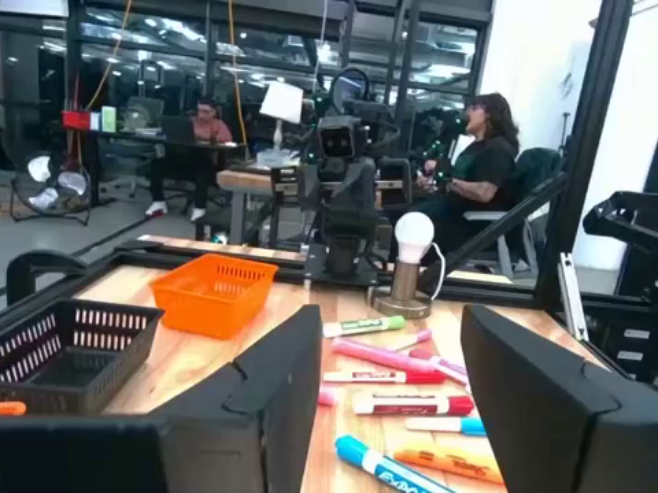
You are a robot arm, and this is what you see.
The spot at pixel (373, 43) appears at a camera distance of 4.2 m.
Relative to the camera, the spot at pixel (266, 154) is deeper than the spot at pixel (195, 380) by 1.9 m.
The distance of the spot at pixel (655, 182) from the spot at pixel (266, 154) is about 2.4 m.
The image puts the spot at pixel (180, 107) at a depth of 4.2 m.
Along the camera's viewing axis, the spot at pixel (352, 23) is 4.2 m out.
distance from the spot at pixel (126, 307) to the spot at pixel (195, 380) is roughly 0.1 m
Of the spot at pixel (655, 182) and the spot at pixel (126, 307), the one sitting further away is the spot at pixel (655, 182).
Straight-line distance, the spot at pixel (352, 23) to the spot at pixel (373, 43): 0.3 m.
